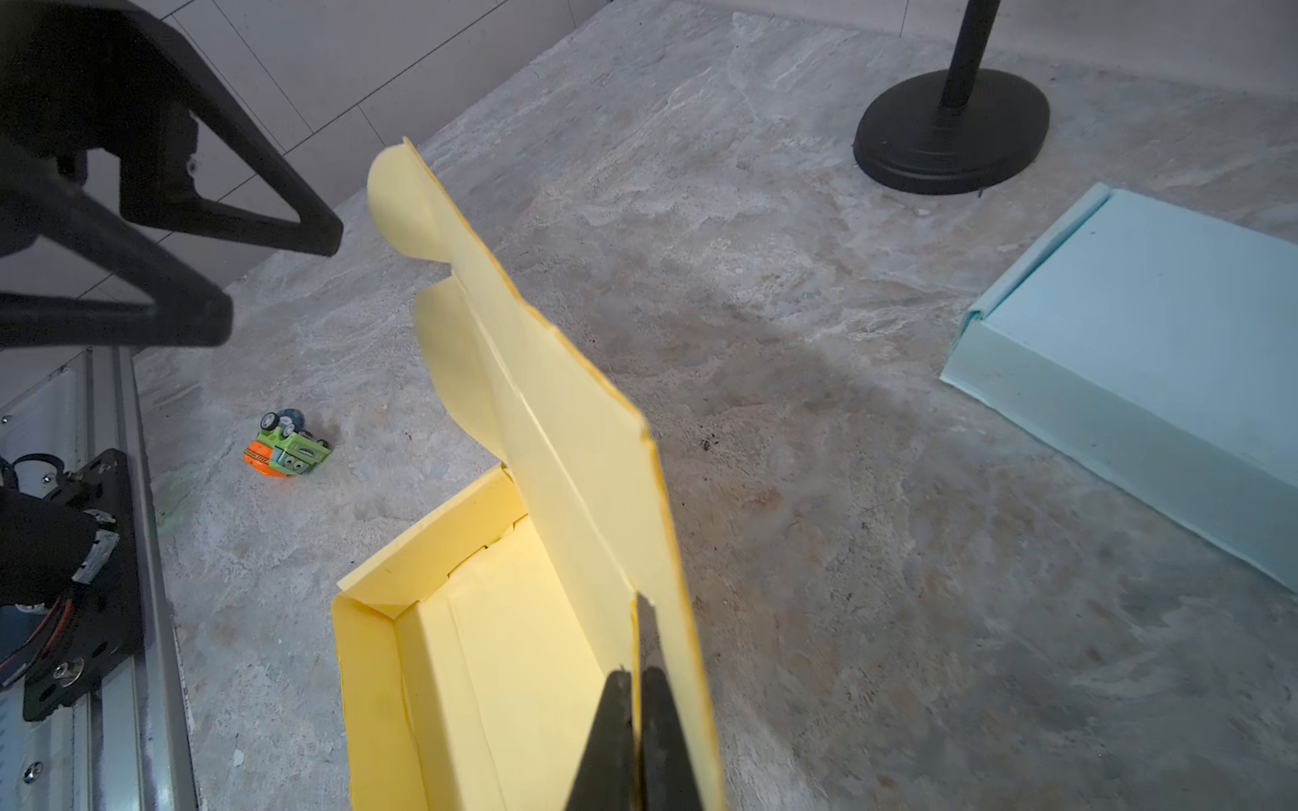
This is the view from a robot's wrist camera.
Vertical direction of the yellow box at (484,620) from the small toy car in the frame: down
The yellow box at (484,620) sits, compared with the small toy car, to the right in the photo.
